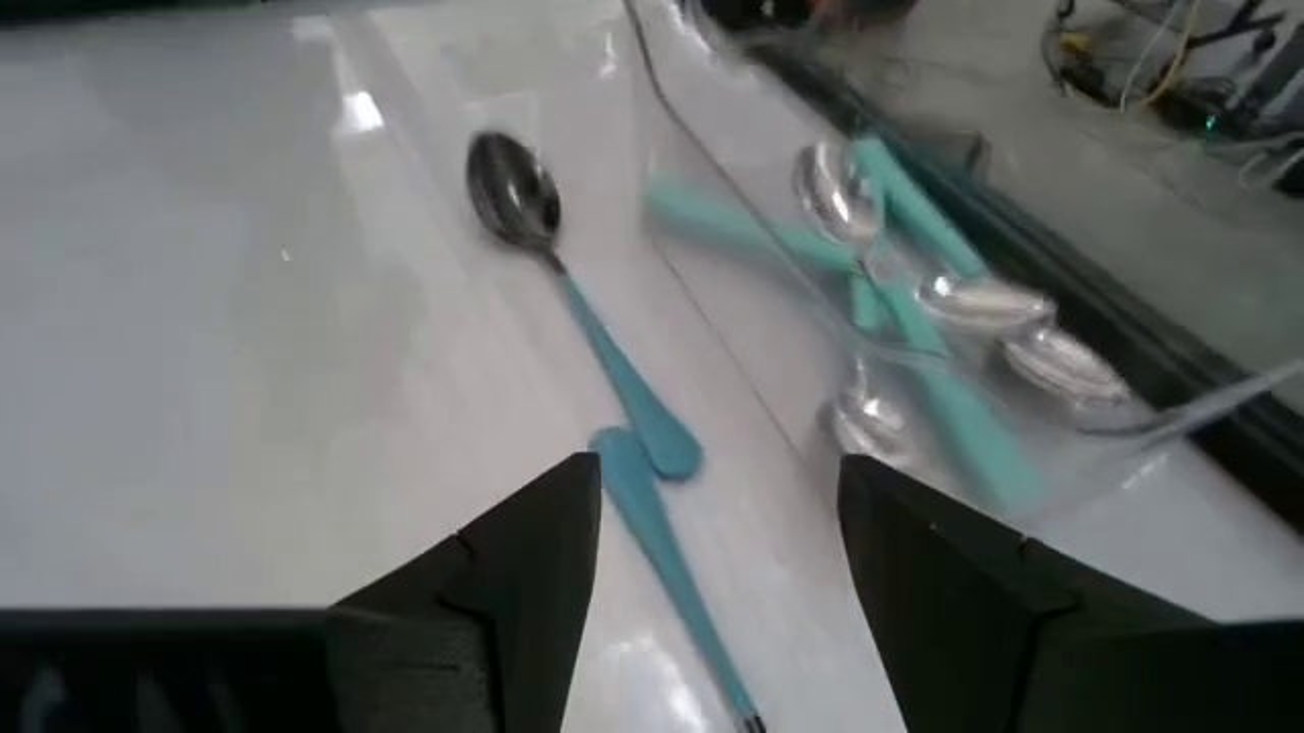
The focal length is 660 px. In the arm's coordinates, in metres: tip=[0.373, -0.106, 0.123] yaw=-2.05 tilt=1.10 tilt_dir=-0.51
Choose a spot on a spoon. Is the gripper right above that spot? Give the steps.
Spoon: at (553, 267)
Going straight down, the gripper lands at: (666, 704)
Gap right in the picture ≈ -0.055 m
Gap up in the picture ≈ 0.192 m
Picture right, in the arm's axes = (cos(yaw), sin(yaw)) = (cos(-2.05), sin(-2.05)) = (-0.461, -0.887)
Picture up, in the arm's axes = (-sin(yaw), cos(yaw)) = (0.887, -0.461)
Move = gap right × picture right + gap up × picture up = -0.055 × (-0.461, -0.887) + 0.192 × (0.887, -0.461) = (0.196, -0.040) m
Target = tip + move = (0.373, -0.106) + (0.196, -0.040) = (0.569, -0.146) m
Distance to move = √(0.196² + (-0.040)²) = 0.200 m
Lined up (within 0.02 m)? 0.200 ≥ 0.02, so no
